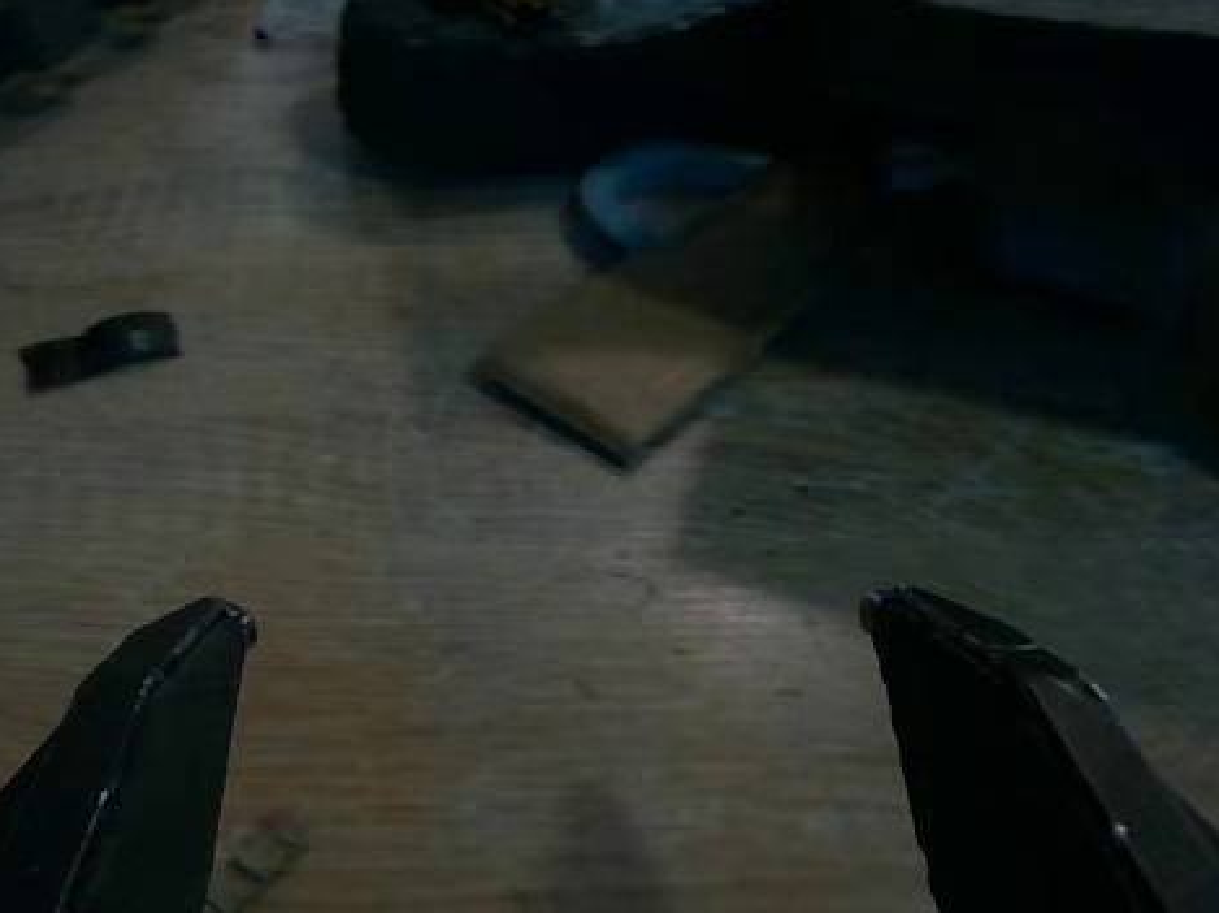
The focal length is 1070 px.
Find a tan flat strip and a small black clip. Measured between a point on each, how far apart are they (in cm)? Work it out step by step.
Tan flat strip: at (648, 355), depth ≈ 19.6 cm
Small black clip: at (100, 344), depth ≈ 20.0 cm
Difference across the image ≈ 10.2 cm
Depth difference = 20.0 − 19.6 = 0.4 cm
Total distance = √(difference across the image² + depth difference²) = √(10.2² + 0.4²) = 10.2 cm
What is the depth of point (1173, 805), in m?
0.071
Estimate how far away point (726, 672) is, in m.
0.149
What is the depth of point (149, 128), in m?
0.282
